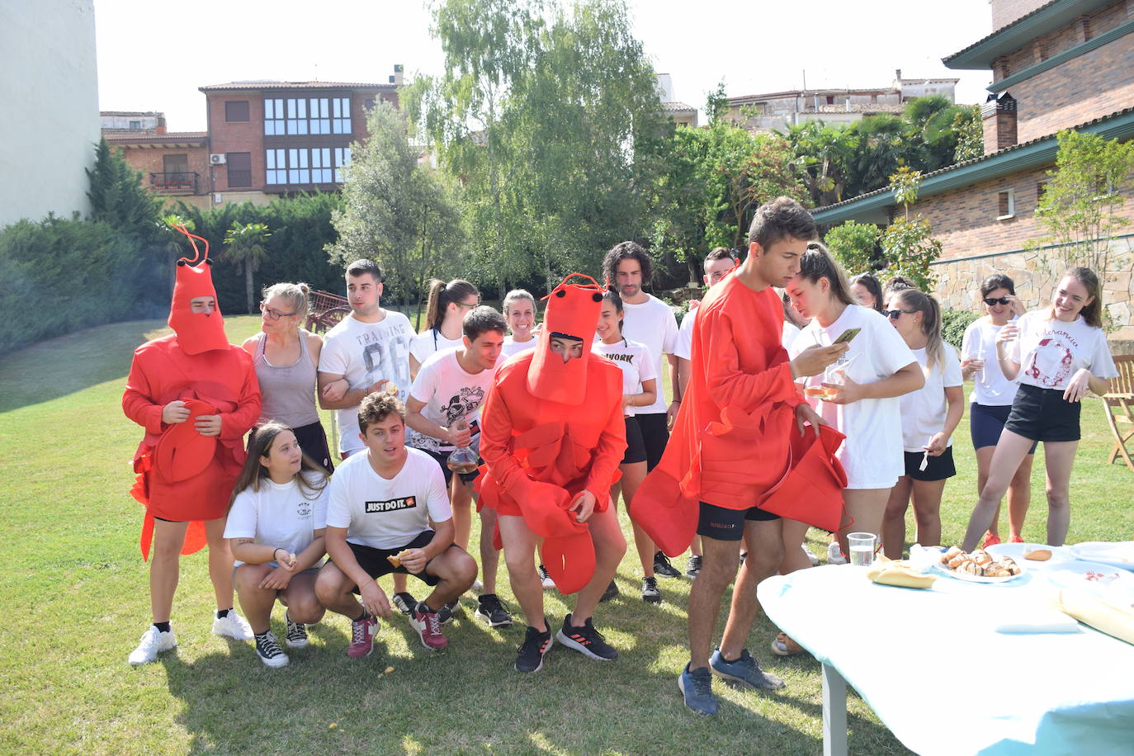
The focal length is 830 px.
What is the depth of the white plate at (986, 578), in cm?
273.0
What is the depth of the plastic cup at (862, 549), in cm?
306.2
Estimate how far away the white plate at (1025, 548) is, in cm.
303.0
